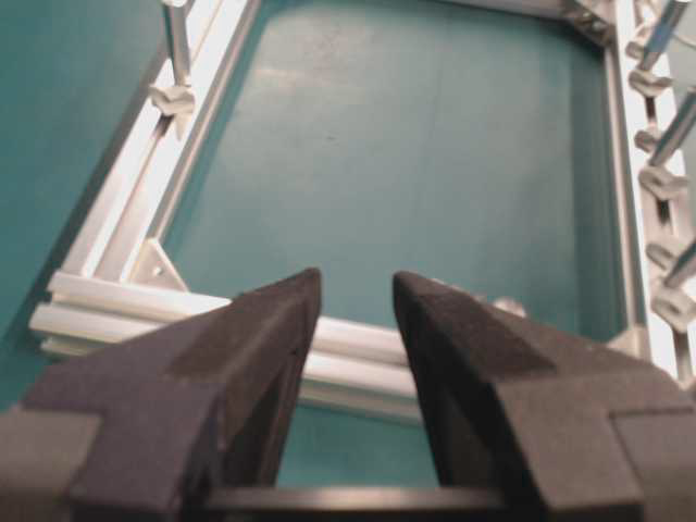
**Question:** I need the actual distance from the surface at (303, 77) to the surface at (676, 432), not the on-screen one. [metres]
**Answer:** About 0.407 metres.

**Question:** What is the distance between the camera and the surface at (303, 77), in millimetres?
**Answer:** About 450 millimetres.

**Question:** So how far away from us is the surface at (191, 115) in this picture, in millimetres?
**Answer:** About 387 millimetres.

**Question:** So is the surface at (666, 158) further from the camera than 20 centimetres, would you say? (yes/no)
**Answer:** Yes.

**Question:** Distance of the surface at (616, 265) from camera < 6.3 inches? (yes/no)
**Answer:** No.

